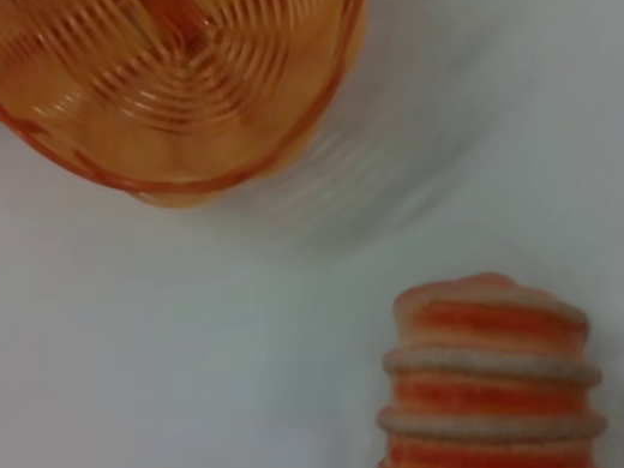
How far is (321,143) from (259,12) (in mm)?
44

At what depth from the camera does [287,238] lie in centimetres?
22.9

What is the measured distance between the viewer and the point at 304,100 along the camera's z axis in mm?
199

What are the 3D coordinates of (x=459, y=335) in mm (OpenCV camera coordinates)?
(38, 26, 187)

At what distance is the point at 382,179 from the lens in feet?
0.759

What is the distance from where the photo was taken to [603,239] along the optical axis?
0.732 ft

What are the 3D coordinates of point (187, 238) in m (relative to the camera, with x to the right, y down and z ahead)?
(-0.039, 0.001, 0.231)

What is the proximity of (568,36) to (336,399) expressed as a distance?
0.138 meters

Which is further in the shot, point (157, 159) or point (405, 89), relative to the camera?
point (405, 89)

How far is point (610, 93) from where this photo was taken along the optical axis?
0.762 ft

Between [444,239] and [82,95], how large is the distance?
0.389ft

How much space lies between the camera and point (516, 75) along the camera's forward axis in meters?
0.235

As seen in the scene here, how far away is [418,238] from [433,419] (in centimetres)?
6.4

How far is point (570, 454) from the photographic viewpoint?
7.07 inches

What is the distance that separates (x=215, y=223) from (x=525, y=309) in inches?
3.92

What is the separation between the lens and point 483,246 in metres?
0.225

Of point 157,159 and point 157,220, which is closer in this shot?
point 157,159

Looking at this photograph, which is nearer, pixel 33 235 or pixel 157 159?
pixel 157 159

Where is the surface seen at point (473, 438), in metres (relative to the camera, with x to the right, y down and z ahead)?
(0.040, 0.051, 0.178)

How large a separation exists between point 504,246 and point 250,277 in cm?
8.0

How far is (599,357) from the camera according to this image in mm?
216
